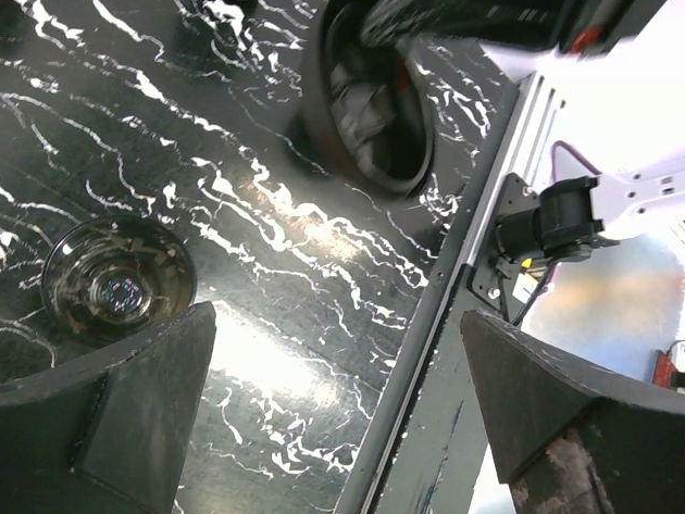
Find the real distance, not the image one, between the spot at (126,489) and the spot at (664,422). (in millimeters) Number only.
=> 99
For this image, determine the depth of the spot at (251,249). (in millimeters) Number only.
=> 411
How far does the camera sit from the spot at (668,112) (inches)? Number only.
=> 26.1
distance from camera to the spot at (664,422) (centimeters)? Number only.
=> 5.7
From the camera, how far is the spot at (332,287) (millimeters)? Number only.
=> 445
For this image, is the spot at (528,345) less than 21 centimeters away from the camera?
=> yes
